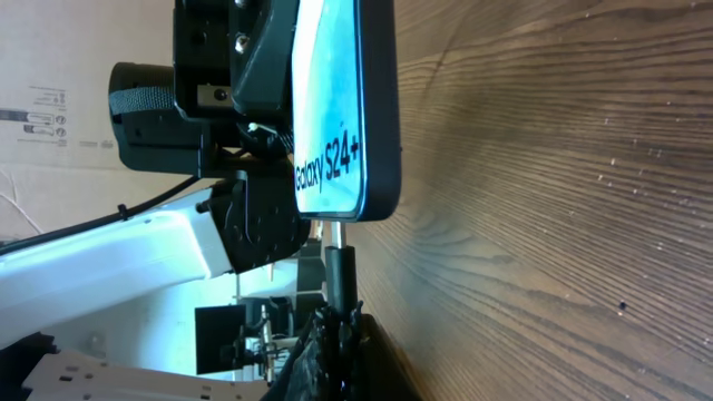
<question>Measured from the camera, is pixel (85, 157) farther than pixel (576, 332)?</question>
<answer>yep</answer>
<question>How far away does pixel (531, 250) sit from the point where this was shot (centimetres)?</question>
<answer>24.5 cm</answer>
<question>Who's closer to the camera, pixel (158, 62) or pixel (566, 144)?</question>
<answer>pixel (566, 144)</answer>
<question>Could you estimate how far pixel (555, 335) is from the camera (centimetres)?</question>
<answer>22.5 cm</answer>
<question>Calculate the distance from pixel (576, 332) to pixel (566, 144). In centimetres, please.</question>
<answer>11.2 cm</answer>
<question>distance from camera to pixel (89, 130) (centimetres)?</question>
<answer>74.6 cm</answer>
